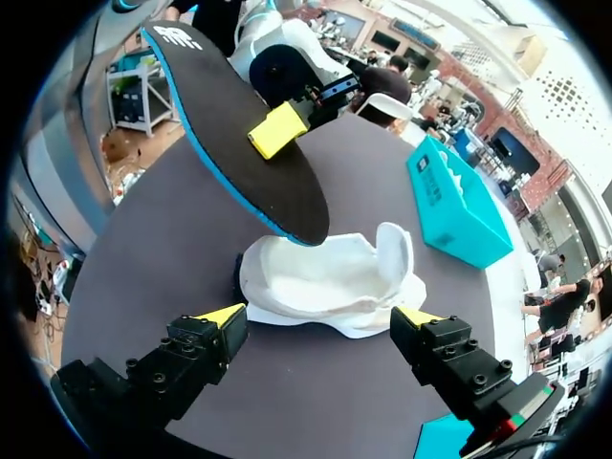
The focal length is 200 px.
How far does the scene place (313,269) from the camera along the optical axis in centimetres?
25.3

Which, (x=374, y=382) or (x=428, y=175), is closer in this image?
(x=374, y=382)

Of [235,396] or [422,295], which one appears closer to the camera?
[235,396]

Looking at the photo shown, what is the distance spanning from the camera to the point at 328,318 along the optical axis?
23.2 centimetres

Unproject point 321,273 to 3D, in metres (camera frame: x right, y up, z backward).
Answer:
(0.002, -0.050, -0.257)

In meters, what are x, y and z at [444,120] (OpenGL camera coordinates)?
(3.462, 3.189, -4.176)

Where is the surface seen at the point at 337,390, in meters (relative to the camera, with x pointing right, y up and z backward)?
(0.023, -0.216, -0.217)

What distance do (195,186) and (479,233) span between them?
621mm

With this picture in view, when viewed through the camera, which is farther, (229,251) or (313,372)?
(229,251)

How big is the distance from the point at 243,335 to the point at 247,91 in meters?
0.17

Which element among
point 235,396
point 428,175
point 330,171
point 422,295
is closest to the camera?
point 235,396

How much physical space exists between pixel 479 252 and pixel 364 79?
5.456 ft

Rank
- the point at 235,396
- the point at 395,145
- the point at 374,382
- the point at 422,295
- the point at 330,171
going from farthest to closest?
the point at 395,145
the point at 330,171
the point at 422,295
the point at 374,382
the point at 235,396

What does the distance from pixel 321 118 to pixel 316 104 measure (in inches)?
0.72

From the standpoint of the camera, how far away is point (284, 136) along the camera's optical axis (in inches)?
4.74

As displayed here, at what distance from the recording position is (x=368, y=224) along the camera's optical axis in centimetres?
40.4

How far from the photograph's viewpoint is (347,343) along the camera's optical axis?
0.858 ft

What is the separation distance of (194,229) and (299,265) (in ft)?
0.58

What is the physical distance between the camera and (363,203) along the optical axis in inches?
17.18

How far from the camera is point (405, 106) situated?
1324 mm

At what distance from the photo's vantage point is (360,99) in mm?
1484

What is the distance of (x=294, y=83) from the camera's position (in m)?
0.16

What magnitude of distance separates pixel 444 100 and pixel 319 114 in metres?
6.23
